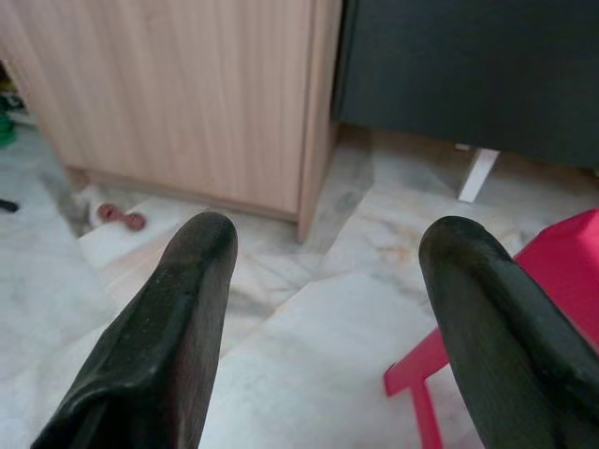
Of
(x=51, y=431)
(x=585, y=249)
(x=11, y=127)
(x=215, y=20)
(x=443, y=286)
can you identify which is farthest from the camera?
(x=11, y=127)

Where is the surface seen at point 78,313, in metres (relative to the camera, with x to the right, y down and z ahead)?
(-0.417, 0.165, 0.697)

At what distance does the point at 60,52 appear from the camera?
0.628 m

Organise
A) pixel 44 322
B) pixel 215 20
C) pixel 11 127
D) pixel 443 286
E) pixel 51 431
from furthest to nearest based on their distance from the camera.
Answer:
pixel 11 127 > pixel 44 322 > pixel 215 20 > pixel 443 286 > pixel 51 431

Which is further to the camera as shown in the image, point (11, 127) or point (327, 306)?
point (11, 127)

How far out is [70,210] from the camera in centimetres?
86.2

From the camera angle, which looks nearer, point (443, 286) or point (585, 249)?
point (443, 286)

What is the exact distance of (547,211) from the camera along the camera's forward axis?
0.959 m

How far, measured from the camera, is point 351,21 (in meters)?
0.642

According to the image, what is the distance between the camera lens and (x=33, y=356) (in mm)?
640

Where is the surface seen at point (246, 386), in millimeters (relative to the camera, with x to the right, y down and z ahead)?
(-94, 269, 627)

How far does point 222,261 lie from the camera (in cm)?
9.0

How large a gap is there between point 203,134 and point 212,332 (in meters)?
0.651

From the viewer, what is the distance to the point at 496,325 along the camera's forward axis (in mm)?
68

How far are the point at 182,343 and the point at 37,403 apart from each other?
715mm

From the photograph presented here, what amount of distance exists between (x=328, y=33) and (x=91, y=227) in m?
0.644

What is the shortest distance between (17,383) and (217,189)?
0.469 m

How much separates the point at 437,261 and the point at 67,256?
0.863 m

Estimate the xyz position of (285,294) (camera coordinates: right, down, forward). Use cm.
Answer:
(-3.5, 13.8, 75.3)

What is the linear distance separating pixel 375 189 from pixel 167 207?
1.688 ft

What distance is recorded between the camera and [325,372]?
65.1cm

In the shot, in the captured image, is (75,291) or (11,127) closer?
(75,291)

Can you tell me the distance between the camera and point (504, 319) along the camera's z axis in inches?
2.58
